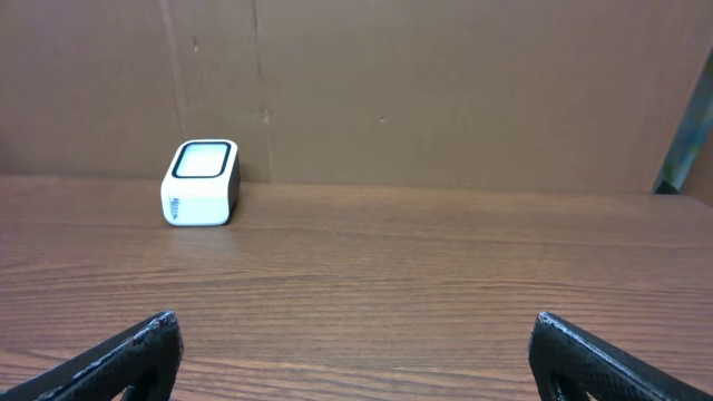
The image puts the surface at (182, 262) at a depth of 42.7 centimetres.
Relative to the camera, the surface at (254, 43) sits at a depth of 55.3 centimetres.
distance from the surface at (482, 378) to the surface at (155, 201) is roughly 52.8 centimetres
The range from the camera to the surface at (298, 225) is 51.1 centimetres.
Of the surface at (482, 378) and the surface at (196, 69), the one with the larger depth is the surface at (196, 69).
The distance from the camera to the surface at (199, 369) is 29.5 centimetres.
